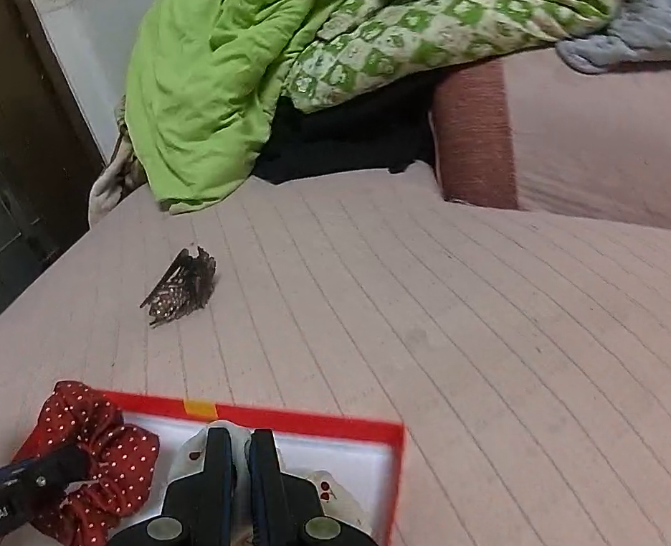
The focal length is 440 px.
Compared with the box at (x=395, y=478), is the green quilt at (x=312, y=11) closer to the camera? (yes/no)
No.
So how far away from us is pixel (x=383, y=521) in this picture, in meters? A rough figure will do. Tell me briefly.
Depth: 0.21 meters.
Which has more distance from the camera: pixel (x=273, y=193) or pixel (x=452, y=62)? Tell me briefly.
Probably pixel (x=273, y=193).
i need the depth for pixel (x=318, y=80)
Answer in meters. A rough figure will do. Tell me briefly.
Around 0.54 meters.
